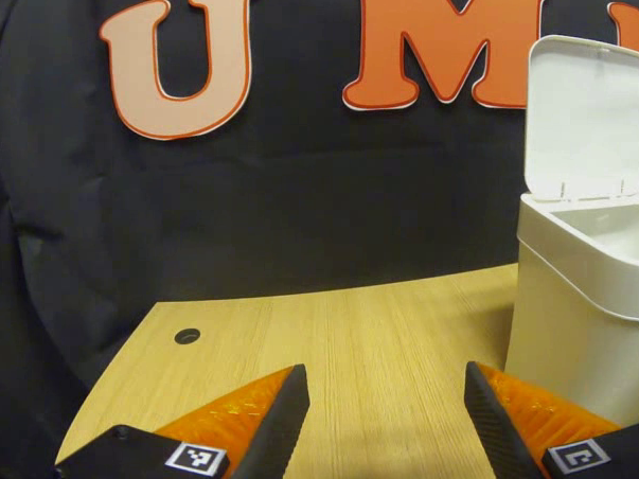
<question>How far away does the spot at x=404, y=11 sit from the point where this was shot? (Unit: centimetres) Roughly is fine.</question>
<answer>Around 39cm</answer>
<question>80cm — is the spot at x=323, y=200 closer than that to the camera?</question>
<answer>Yes</answer>
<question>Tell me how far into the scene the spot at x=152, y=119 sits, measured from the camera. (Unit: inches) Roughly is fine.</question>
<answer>Around 19in</answer>
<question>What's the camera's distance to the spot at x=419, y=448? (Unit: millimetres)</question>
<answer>Around 325mm</answer>
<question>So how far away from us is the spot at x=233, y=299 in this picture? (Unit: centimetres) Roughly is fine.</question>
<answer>Around 70cm</answer>
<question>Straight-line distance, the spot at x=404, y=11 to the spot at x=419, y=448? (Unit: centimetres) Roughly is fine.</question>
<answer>Around 69cm</answer>
